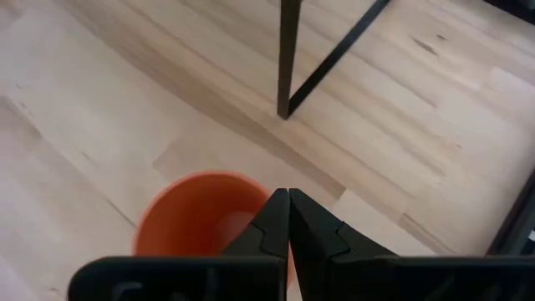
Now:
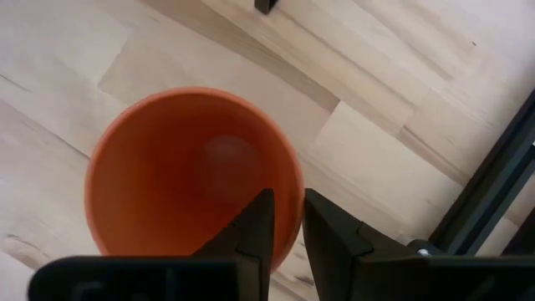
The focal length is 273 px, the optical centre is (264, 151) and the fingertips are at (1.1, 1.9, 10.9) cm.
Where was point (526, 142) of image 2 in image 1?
[523, 233]
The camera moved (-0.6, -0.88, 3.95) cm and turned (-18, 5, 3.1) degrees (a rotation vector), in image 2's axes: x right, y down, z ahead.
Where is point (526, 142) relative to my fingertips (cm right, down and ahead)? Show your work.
In image 1: (523, 233)
Lens distortion: small
Without the rotation = (523, 233) rotated by (18, -5, -3.1) degrees = (475, 130)
Parallax in x = 475 - 526 = -51 px
Pixels from centre = 475 - 264 = 211 px
Depth = (focal length * move right - pixels from centre * move ahead) / parallax = (273 * (-0.6) - 211 * 3.95) / (-51) = (-163.8 - 833.45) / (-51) = -997.25 / (-51) = 19.6 cm
Right of the camera ~ 19.0 cm
Down from the camera ~ -0.7 cm
From the fingertips = (right, down, depth) - fingertips = (19.0, -0.7, 19.6) - (1.1, 1.9, 10.9) = (17.9, -2.6, 8.7) cm
Between the fingers? no
